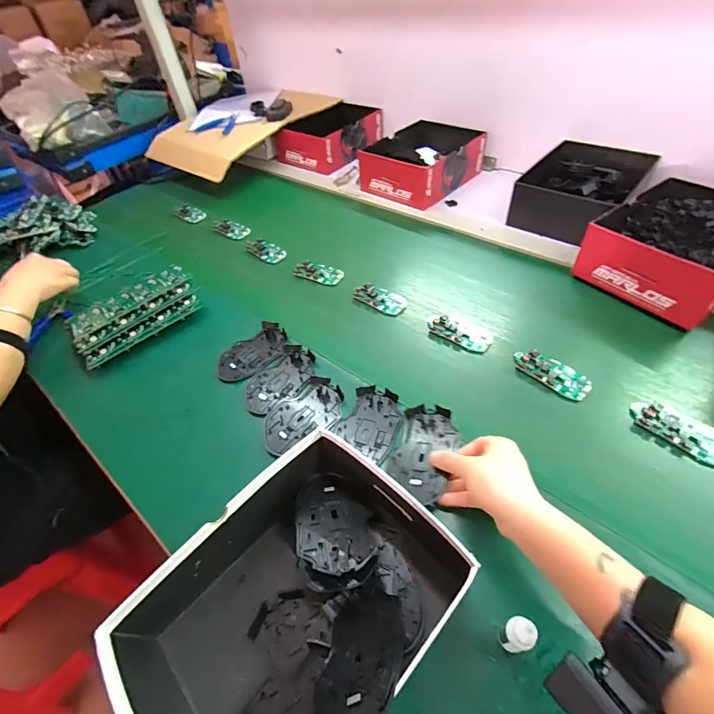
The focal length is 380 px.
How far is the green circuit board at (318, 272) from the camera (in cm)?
71.5
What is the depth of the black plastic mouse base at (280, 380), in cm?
54.4
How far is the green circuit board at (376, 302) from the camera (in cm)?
64.9
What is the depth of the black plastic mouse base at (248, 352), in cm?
58.1
